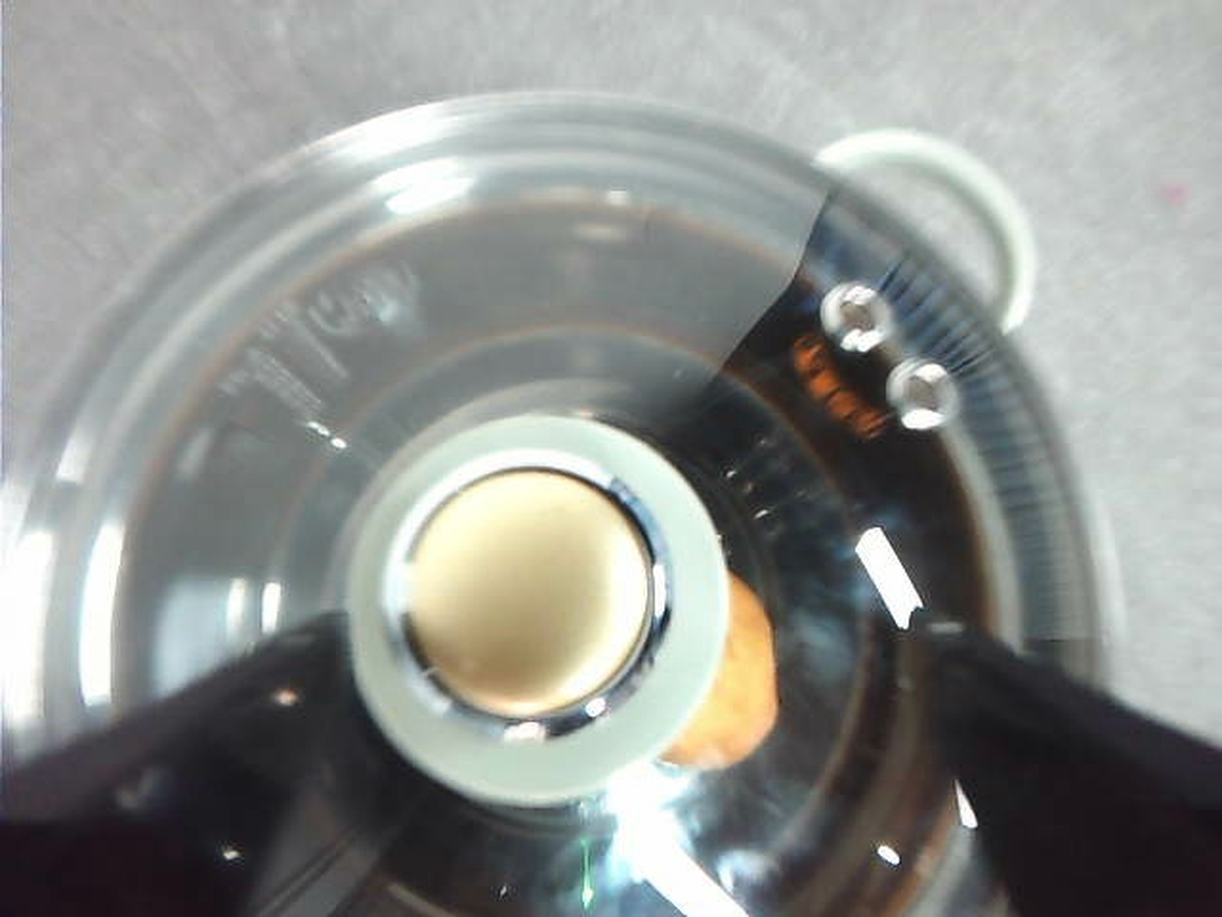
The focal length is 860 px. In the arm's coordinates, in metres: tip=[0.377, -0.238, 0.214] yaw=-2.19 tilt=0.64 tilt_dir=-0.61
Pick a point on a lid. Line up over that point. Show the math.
Lid: pixel (579, 396)
Where the gripper would land: (625, 638)
Error right in the image ≈ -0.015 m
Error up in the image ≈ 0.087 m
Image right, in the arm's axes = (cos(yaw), sin(yaw)) = (cos(-2.19), sin(-2.19)) = (-0.580, -0.814)
Image up, in the arm's axes = (-sin(yaw), cos(yaw)) = (0.814, -0.580)
Move = error right × image right + error up × image up = -0.015 × (-0.580, -0.814) + 0.087 × (0.814, -0.580) = (0.080, -0.038) m
Goal = tip + move = (0.377, -0.238) + (0.080, -0.038) = (0.457, -0.276) m
Length of the move = √(0.080² + (-0.038)²) = 0.089 m
Already lined up (within 0.02 m)? 0.089 ≥ 0.02, so no
